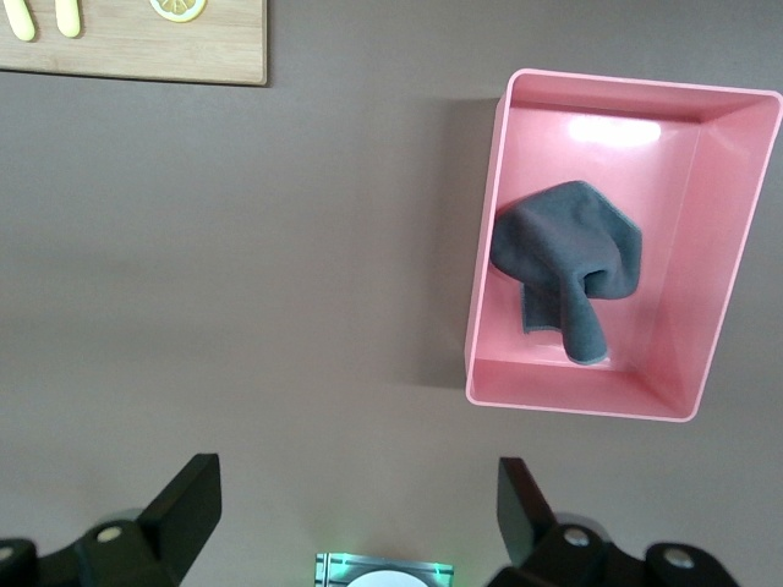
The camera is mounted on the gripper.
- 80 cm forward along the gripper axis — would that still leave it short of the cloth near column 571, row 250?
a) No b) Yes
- a) No
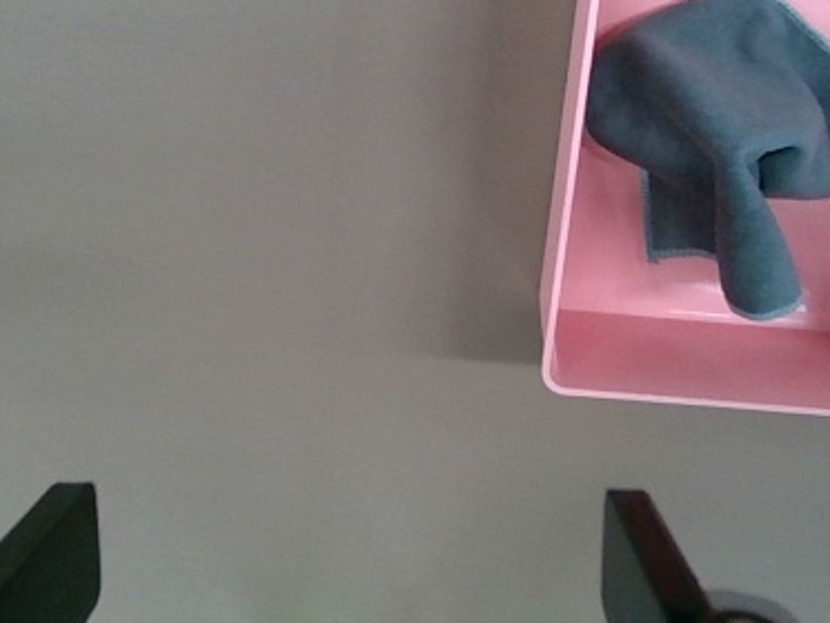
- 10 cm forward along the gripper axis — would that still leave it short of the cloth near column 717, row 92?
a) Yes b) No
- a) Yes
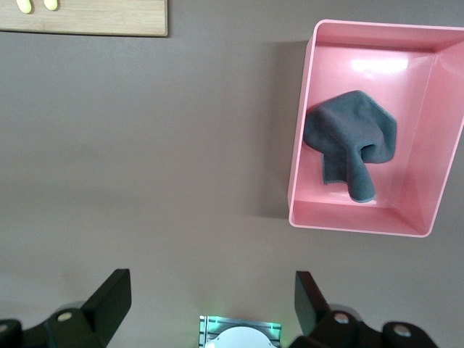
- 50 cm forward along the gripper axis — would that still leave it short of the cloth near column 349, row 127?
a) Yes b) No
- b) No
